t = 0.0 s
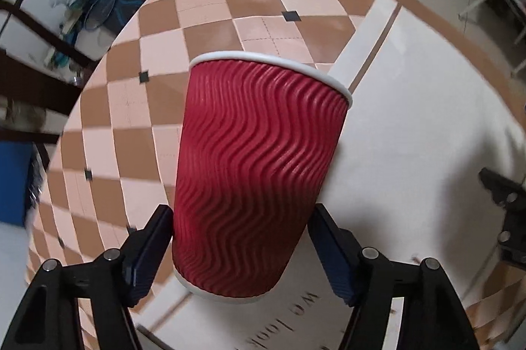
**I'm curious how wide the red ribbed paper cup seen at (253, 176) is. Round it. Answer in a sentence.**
The red ribbed paper cup seen at (253, 176) is approximately 7 cm in width.

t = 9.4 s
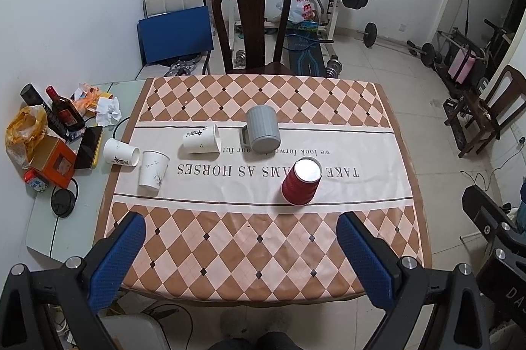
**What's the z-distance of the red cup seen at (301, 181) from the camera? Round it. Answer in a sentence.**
The image puts the red cup seen at (301, 181) at a depth of 44 cm.

